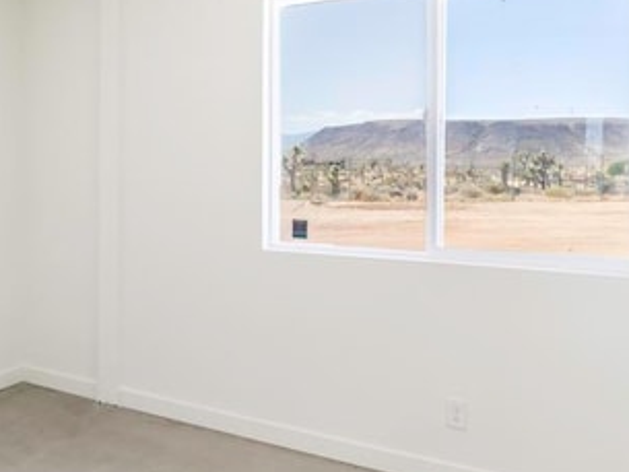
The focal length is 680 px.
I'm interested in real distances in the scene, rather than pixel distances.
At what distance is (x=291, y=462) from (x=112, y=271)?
4.60 ft

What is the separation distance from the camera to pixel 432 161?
3062 millimetres

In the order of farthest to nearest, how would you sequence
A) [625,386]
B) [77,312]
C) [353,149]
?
1. [77,312]
2. [353,149]
3. [625,386]

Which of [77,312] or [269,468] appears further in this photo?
[77,312]

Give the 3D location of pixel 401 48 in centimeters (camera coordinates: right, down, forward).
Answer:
(37, -85, 312)

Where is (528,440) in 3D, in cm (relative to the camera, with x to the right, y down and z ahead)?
(80, 79, 289)

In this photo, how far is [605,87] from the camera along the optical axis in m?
2.79

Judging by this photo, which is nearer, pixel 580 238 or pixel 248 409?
pixel 580 238

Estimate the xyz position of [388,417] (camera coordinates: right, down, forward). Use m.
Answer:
(0.30, 0.79, 3.11)

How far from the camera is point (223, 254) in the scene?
3406 mm

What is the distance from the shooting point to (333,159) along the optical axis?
10.9 feet

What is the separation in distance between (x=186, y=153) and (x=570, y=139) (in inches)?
68.8

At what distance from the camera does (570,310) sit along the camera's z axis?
279 cm

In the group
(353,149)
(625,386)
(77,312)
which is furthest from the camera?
(77,312)

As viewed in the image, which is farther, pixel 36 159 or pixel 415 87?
pixel 36 159

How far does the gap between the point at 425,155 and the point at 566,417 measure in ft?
3.82

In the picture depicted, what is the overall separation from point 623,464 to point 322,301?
4.18 ft

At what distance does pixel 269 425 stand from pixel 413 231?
3.80 feet

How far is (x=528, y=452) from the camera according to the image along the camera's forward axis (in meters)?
2.89

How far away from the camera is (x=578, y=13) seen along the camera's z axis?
2.81 metres

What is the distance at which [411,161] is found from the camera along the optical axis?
3.14 metres

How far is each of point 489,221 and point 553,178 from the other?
296mm

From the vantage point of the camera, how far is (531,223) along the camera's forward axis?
296 cm
